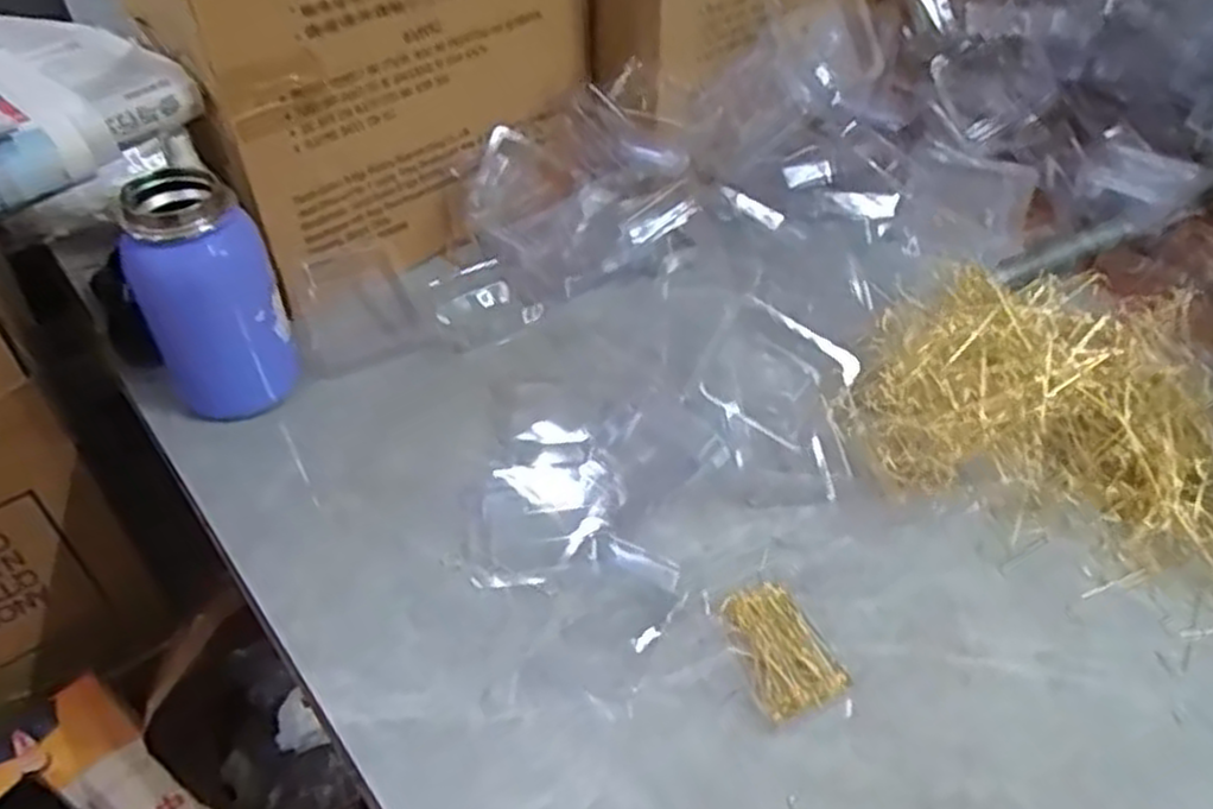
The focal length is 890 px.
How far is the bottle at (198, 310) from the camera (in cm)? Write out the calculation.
Endpoints: (156, 171), (259, 415)
Real size ≈ 15.7 cm
Apparent size = sqrt((259 - 156)^2 + (415 - 171)^2) = 265 px
Distance from the camera = focal length * real size / apparent size = 890 * 15.7 / 265 = 52.7 cm
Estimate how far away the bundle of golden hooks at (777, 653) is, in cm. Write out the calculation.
Endpoints: (753, 585), (811, 711)
Real size ≈ 6.9 cm
Apparent size = sqrt((811 - 753)^2 + (711 - 585)^2) = 139 px
Distance from the camera = focal length * real size / apparent size = 890 * 6.9 / 139 = 44.2 cm
